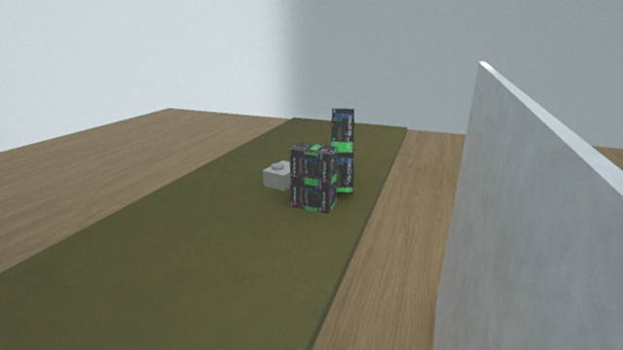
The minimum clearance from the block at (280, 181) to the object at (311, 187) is 2.2in.
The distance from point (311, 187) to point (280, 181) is 5.8in.
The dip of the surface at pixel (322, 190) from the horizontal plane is 90°.
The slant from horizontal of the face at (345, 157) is 56°.
